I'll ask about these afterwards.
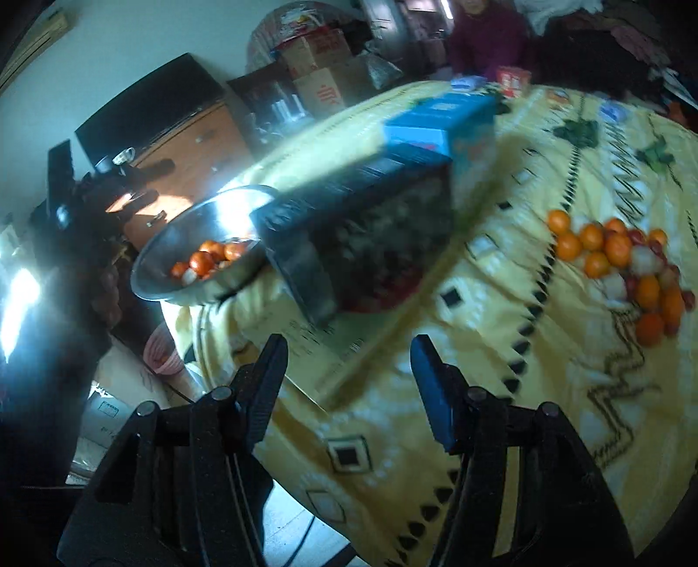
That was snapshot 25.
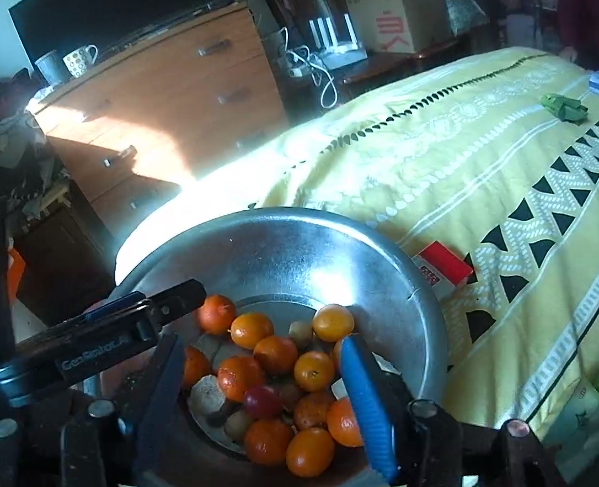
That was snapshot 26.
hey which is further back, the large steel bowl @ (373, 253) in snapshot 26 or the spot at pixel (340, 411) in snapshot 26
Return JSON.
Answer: {"estimate": "large steel bowl @ (373, 253) in snapshot 26"}
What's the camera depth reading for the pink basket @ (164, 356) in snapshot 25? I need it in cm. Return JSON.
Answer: {"estimate_cm": 104.7}
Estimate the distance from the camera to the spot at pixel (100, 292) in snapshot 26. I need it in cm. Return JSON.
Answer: {"estimate_cm": 110.6}
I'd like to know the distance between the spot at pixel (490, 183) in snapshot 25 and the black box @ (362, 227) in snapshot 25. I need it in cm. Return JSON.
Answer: {"estimate_cm": 27.4}
